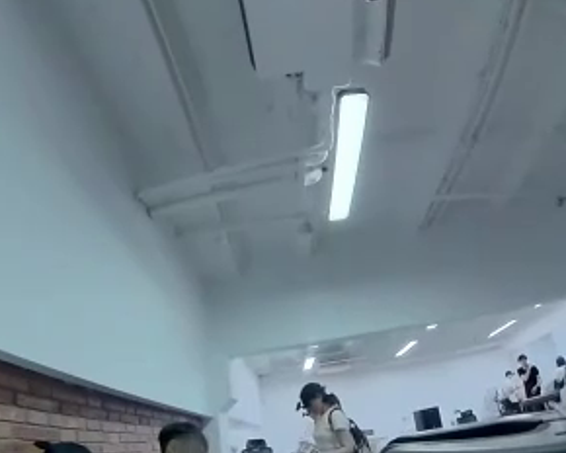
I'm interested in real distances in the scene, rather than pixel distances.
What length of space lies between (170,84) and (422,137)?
2.24 meters

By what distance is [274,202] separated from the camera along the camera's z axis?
280.2 centimetres

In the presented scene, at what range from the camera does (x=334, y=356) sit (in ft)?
17.32

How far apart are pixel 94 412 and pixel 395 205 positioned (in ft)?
11.79

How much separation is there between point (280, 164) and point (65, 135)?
1.26m

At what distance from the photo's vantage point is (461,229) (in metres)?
4.02

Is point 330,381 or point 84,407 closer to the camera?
point 84,407

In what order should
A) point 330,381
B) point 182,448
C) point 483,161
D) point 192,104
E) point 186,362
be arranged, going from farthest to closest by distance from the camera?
1. point 330,381
2. point 483,161
3. point 186,362
4. point 192,104
5. point 182,448

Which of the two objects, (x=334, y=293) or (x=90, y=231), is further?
(x=334, y=293)

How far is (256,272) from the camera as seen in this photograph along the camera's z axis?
3670 millimetres

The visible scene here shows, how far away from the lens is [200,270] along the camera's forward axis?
11.156 feet

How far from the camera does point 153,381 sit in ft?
4.89

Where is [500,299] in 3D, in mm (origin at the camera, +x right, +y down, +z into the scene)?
(2873, 743, 3447)

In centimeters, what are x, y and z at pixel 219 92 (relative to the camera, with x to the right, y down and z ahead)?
(-41.8, -97.0, 212.7)

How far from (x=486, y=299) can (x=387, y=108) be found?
265.6 cm

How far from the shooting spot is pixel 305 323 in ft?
10.74

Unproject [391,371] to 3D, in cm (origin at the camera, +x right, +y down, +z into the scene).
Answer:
(232.4, 280.2, 539.8)

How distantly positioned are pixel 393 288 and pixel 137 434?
10.456 ft

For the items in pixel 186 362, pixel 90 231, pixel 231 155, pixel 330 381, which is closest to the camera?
pixel 90 231

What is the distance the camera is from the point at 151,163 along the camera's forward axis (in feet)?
7.21

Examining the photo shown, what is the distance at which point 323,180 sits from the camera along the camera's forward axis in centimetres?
255.8

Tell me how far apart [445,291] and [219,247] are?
2.80m
